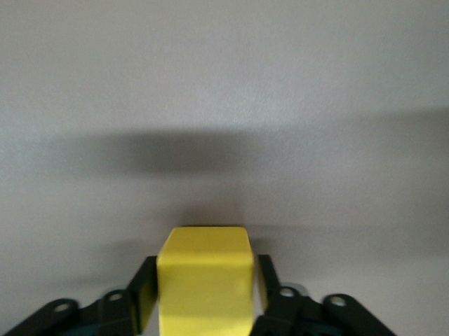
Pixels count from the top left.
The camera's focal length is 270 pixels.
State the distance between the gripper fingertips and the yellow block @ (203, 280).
0.03 metres

